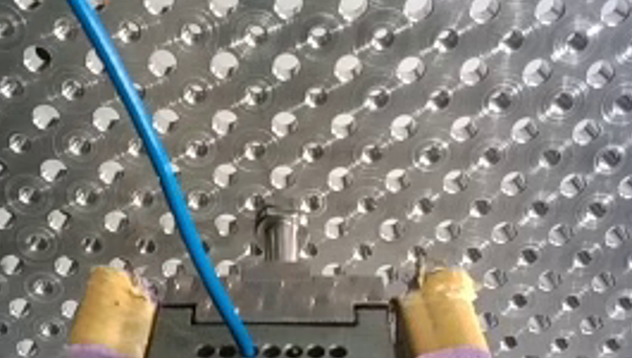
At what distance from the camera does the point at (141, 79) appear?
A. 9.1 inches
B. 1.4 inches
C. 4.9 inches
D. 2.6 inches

A. 9.1 inches

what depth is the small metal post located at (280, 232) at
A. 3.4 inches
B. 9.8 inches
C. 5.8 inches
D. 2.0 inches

B. 9.8 inches

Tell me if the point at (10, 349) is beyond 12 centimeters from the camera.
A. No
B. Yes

B. Yes

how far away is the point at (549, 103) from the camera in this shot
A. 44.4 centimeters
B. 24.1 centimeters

B. 24.1 centimeters

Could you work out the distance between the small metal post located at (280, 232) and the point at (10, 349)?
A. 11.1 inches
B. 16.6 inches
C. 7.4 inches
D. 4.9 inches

D. 4.9 inches

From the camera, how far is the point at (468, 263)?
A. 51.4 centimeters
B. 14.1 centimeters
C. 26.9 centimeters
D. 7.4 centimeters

C. 26.9 centimeters

